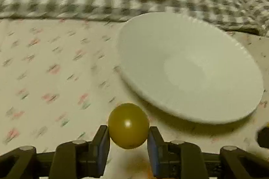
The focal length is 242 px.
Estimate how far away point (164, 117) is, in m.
0.28
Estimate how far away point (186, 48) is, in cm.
36.9
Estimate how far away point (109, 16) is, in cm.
38.8
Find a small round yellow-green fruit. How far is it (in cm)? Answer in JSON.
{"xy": [128, 126], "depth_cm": 14.9}
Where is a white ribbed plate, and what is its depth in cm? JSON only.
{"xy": [197, 52], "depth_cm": 36.8}
